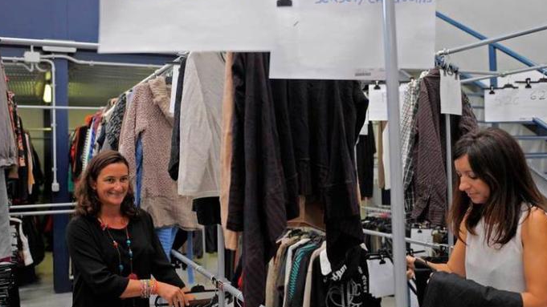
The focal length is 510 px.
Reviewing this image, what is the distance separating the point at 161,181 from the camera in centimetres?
313

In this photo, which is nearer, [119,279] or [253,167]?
[253,167]

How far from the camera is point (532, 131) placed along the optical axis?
216 inches

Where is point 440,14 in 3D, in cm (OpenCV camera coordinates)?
(214, -179, 650)

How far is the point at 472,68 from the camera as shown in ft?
22.6

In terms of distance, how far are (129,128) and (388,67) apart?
7.77 feet

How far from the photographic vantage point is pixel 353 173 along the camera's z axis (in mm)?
1557

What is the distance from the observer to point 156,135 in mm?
3177

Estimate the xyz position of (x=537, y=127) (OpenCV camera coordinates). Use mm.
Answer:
(2818, -283, 5421)

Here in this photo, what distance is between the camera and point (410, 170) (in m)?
3.22

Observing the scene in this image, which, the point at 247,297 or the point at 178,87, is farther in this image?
the point at 178,87

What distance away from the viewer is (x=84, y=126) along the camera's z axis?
18.7 feet

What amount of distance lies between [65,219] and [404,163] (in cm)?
435

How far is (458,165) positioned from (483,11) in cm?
576

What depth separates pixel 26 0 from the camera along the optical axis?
5.85m

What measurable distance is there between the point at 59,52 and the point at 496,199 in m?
5.52

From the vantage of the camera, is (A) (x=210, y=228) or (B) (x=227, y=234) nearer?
(B) (x=227, y=234)

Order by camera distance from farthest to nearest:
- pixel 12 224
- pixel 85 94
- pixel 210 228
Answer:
pixel 85 94
pixel 12 224
pixel 210 228

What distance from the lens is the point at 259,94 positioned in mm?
1469

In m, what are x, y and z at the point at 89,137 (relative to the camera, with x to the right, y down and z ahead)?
(-1.70, -0.15, 4.77)

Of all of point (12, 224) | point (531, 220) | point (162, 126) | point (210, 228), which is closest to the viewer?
point (531, 220)

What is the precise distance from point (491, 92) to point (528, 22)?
8.66ft

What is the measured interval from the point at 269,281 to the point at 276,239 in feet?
6.63
